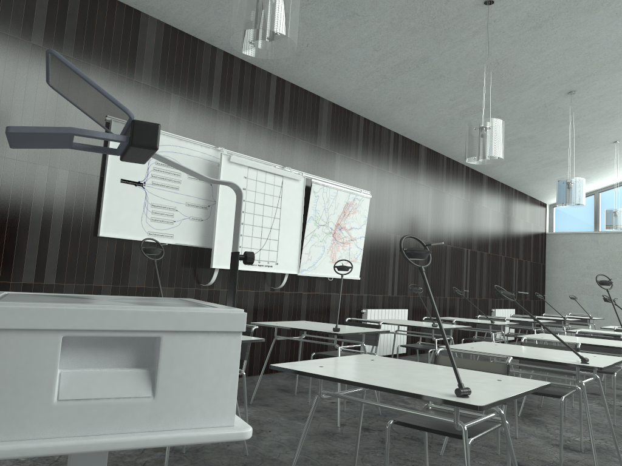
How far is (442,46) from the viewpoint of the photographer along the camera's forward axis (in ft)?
19.6

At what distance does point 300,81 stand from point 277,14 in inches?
136

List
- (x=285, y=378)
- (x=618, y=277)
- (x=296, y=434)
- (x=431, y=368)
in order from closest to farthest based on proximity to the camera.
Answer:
(x=431, y=368) < (x=296, y=434) < (x=285, y=378) < (x=618, y=277)

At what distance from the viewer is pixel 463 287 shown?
948cm

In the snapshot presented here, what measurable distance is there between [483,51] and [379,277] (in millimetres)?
3151

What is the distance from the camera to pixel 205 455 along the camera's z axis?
3057 millimetres

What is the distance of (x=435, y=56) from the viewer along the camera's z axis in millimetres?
6140

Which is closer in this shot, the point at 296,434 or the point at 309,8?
the point at 296,434

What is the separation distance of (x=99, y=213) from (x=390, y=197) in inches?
174

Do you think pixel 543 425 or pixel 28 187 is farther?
pixel 543 425

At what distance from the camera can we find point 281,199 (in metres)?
5.62

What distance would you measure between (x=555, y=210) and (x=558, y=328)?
9.47 ft

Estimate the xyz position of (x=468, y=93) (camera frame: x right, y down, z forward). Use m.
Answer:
(2.07, -1.84, 7.10)

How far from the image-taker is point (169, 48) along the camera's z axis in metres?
4.92

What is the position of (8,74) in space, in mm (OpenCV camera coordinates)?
(-2158, -1135, 3847)

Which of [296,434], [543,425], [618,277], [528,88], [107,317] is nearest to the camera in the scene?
[107,317]

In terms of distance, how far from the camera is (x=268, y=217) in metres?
5.46

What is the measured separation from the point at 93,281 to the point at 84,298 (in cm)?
314

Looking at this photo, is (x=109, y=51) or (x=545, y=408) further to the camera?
(x=545, y=408)

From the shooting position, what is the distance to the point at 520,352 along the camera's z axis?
10.6 ft

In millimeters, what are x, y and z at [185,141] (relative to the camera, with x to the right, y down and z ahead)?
(-1151, -839, 4944)

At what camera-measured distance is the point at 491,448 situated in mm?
3507

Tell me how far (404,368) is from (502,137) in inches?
132
